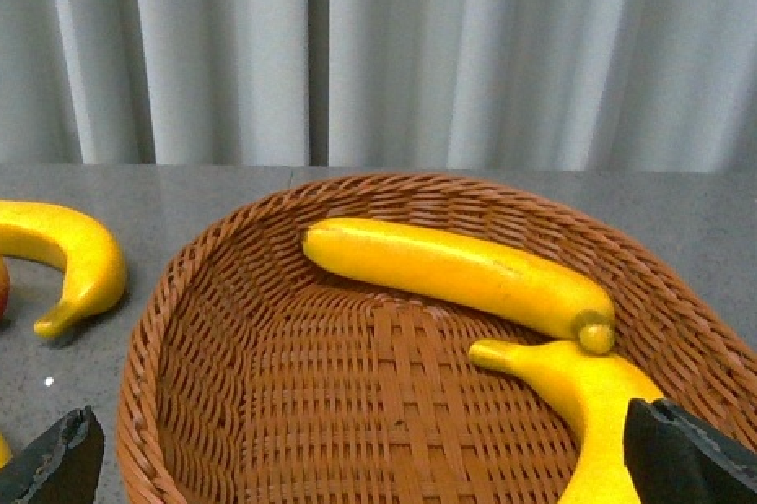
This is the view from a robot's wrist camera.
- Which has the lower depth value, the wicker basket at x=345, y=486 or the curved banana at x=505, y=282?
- The wicker basket, I think.
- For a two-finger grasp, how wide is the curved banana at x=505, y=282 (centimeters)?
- Maybe 3.9 cm.
